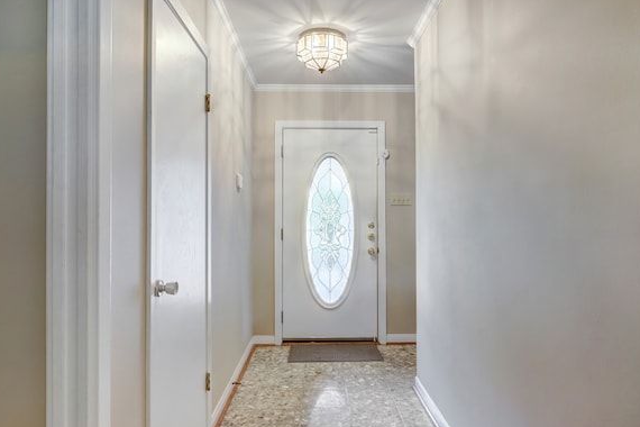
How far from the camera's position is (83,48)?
38.8 inches

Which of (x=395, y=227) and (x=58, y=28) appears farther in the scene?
(x=395, y=227)

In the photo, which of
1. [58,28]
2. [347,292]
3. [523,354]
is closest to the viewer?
[58,28]

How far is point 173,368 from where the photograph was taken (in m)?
1.60

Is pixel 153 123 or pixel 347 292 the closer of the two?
pixel 153 123

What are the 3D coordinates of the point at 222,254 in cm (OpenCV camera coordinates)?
(-59, 25, 245)

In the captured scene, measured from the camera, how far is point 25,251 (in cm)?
99

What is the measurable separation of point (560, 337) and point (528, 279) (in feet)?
0.70

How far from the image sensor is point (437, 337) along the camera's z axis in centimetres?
220

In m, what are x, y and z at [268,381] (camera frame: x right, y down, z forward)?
(-0.36, 1.18, 2.82)

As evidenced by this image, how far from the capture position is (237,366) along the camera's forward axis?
9.48 ft

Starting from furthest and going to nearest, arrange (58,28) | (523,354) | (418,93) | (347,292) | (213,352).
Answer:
(347,292), (418,93), (213,352), (523,354), (58,28)

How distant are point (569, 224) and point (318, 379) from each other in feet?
7.37

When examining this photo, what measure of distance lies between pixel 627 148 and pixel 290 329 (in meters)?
3.21

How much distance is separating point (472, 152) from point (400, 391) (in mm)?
1710

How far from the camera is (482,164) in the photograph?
1.60m

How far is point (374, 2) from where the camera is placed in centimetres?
226

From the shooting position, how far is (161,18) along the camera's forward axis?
146 centimetres

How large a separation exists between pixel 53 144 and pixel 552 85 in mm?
1315

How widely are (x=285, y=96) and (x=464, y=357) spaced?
2.76m

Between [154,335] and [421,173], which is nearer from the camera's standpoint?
[154,335]

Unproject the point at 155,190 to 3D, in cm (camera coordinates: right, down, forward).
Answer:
(-58, -8, 143)

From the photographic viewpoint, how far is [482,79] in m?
1.60
